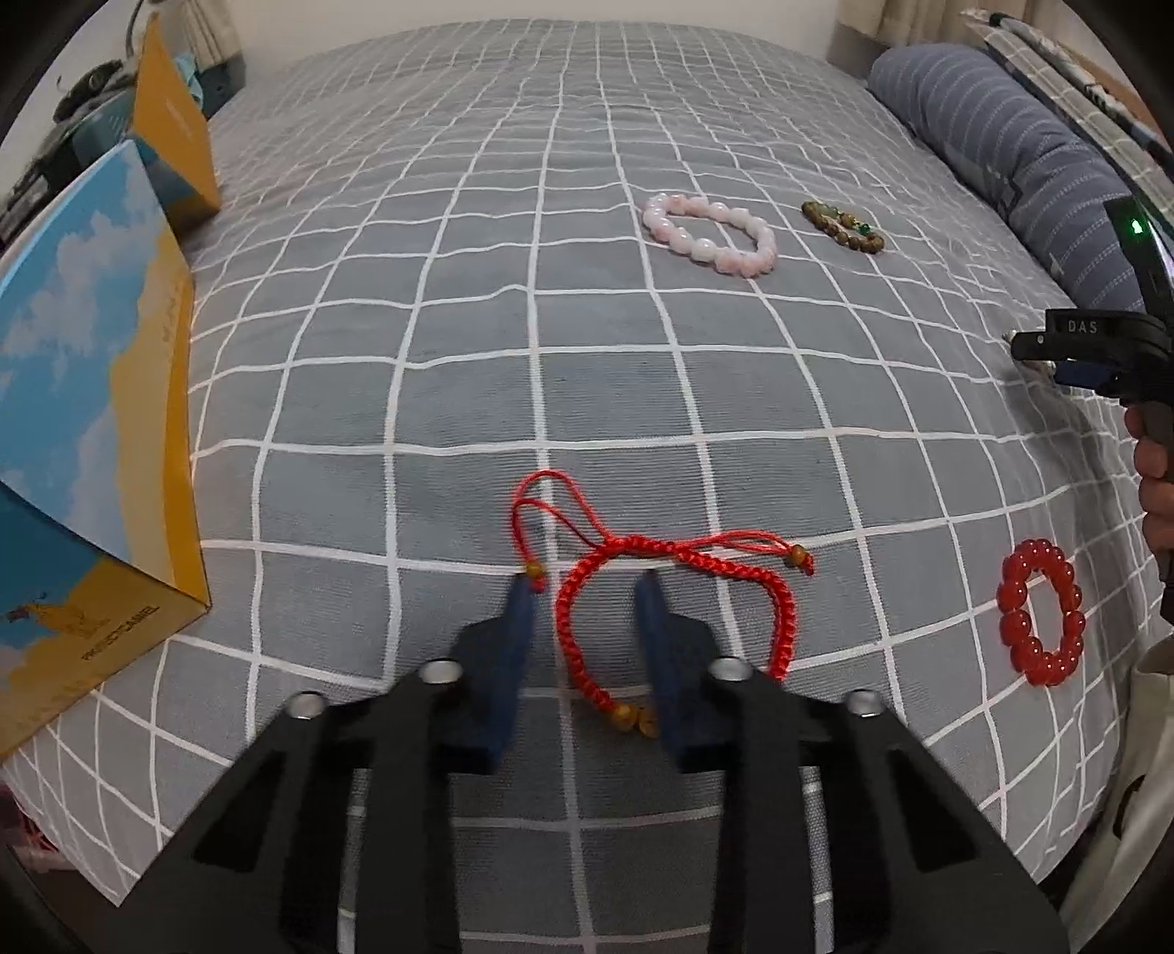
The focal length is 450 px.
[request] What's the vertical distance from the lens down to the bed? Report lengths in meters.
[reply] 0.117 metres
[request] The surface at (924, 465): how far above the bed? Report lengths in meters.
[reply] 0.000 metres
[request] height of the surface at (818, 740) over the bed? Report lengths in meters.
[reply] 0.045 metres
